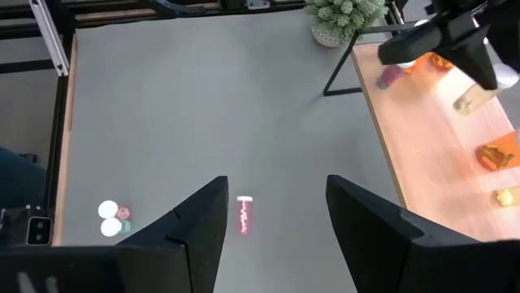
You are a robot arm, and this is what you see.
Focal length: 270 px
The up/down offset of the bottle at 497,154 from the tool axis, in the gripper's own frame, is 7.3 cm down.
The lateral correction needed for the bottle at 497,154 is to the right.
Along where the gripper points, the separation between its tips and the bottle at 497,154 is 21.7 cm.
